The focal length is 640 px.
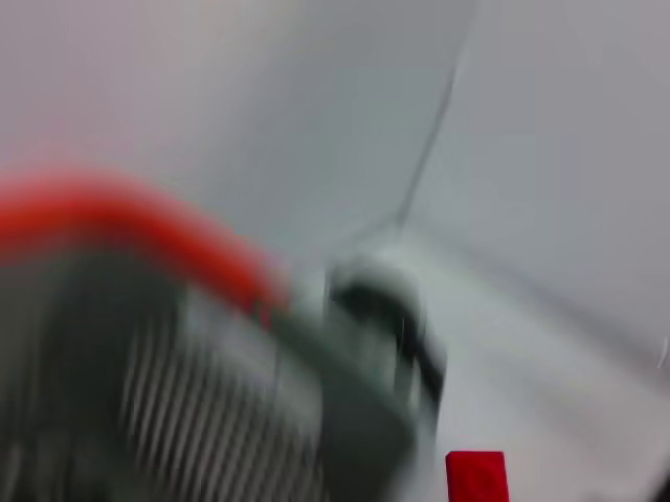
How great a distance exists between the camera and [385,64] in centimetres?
67.1

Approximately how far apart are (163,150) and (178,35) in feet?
0.273

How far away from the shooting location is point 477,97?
0.832 metres

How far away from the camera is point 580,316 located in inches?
32.57

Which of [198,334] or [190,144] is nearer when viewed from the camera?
[198,334]

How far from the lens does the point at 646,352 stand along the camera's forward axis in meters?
0.802

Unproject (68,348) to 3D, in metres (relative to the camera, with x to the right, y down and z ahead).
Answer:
(-0.174, 0.063, 0.433)

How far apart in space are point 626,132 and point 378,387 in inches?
23.11

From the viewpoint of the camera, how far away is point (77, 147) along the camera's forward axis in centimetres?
40.0

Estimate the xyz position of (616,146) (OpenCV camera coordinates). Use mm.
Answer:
(346, -130, 774)

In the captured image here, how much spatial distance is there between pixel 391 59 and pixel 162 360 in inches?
16.36

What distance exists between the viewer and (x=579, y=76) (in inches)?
30.13

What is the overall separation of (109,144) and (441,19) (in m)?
0.450

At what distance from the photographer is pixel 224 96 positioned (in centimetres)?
49.2

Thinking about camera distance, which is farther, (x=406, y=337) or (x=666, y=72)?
(x=666, y=72)

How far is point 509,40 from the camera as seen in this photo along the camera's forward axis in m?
0.788
